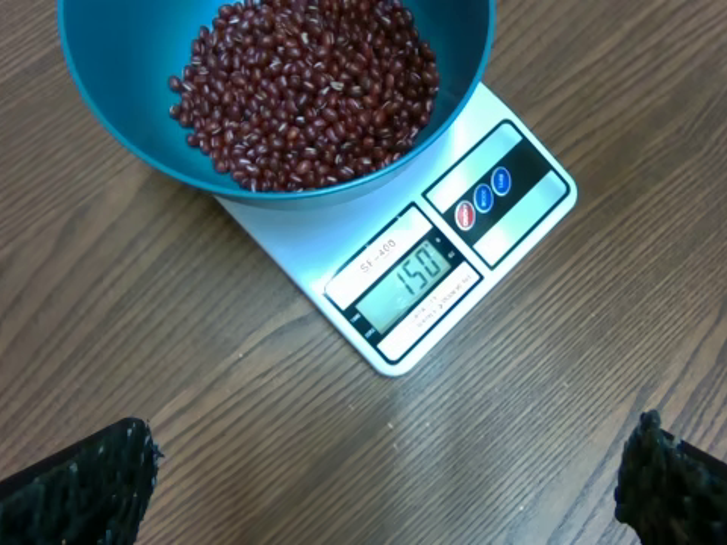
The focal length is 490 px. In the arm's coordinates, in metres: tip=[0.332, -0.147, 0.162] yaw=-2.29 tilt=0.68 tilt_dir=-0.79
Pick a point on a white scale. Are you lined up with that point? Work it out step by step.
White scale: at (396, 258)
Where the gripper would land if lowered straight down: (376, 408)
Offset right in the picture ≈ 0.009 m
Offset up in the picture ≈ 0.077 m
Picture right, in the arm's axes = (cos(yaw), sin(yaw)) = (cos(-2.29), sin(-2.29)) = (-0.659, -0.752)
Picture up, in the arm's axes = (-sin(yaw), cos(yaw)) = (0.752, -0.659)
Move = offset right · picture right + offset up · picture up = 0.009 · (-0.659, -0.752) + 0.077 · (0.752, -0.659) = (0.052, -0.058) m
Target = tip + move = (0.332, -0.147) + (0.052, -0.058) = (0.384, -0.205) m
Distance to move = √(0.052² + (-0.058)²) = 0.078 m
Lined up (within 0.02 m)? 0.078 ≥ 0.02, so no
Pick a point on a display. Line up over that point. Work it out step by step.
Display: at (402, 288)
Where the gripper would land if lowered straight down: (376, 408)
Offset right in the picture ≈ 0.012 m
Offset up in the picture ≈ 0.062 m
Picture right, in the arm's axes = (cos(yaw), sin(yaw)) = (cos(-2.29), sin(-2.29)) = (-0.659, -0.752)
Picture up, in the arm's axes = (-sin(yaw), cos(yaw)) = (0.752, -0.659)
Move = offset right · picture right + offset up · picture up = 0.012 · (-0.659, -0.752) + 0.062 · (0.752, -0.659) = (0.039, -0.050) m
Target = tip + move = (0.332, -0.147) + (0.039, -0.050) = (0.371, -0.197) m
Distance to move = √(0.039² + (-0.050)²) = 0.063 m
Already lined up (within 0.02 m)? 0.063 ≥ 0.02, so no
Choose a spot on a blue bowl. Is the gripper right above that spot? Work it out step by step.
Blue bowl: at (126, 37)
Where the gripper would land if lowered straight down: (376, 408)
Offset right in the picture ≈ -0.113 m
Offset up in the picture ≈ 0.160 m
Picture right, in the arm's axes = (cos(yaw), sin(yaw)) = (cos(-2.29), sin(-2.29)) = (-0.659, -0.752)
Picture up, in the arm's axes = (-sin(yaw), cos(yaw)) = (0.752, -0.659)
Move = offset right · picture right + offset up · picture up = -0.113 · (-0.659, -0.752) + 0.160 · (0.752, -0.659) = (0.195, -0.020) m
Target = tip + move = (0.332, -0.147) + (0.195, -0.020) = (0.527, -0.167) m
Distance to move = √(0.195² + (-0.020)²) = 0.196 m
Lined up (within 0.02 m)? 0.196 ≥ 0.02, so no
